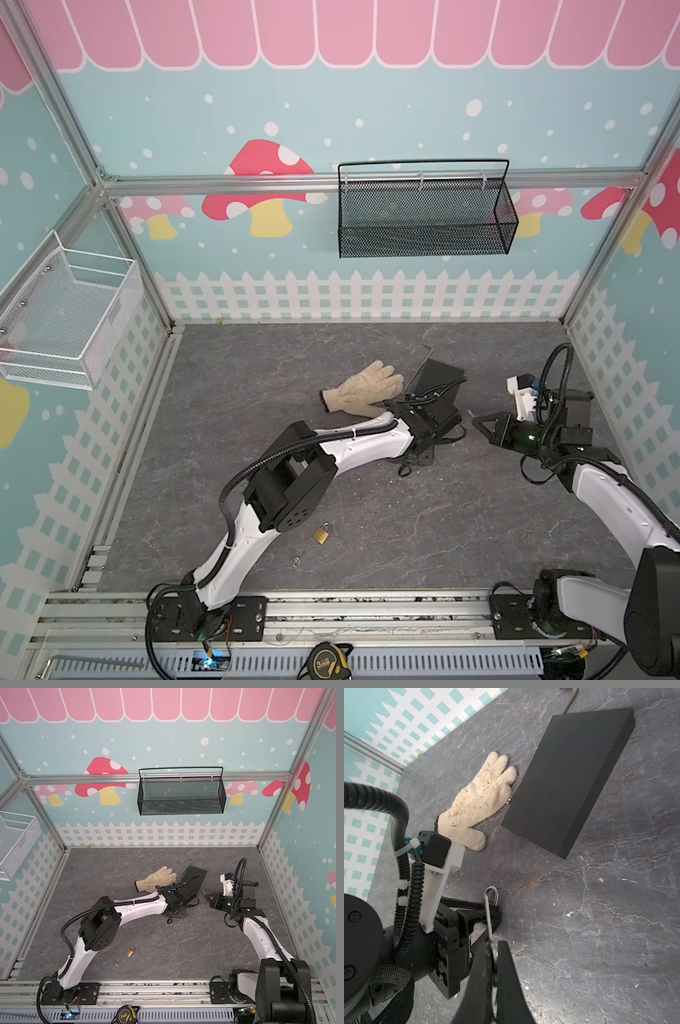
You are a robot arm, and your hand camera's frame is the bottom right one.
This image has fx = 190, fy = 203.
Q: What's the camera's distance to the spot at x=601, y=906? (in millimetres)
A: 199 millimetres.
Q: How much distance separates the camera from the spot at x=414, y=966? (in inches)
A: 6.7 inches.
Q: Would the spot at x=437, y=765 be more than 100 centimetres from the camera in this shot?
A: No.
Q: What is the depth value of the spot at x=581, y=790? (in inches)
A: 8.2 inches.
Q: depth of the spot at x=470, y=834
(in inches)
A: 13.6 inches.
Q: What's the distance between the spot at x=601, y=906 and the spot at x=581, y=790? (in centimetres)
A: 11.5 centimetres.
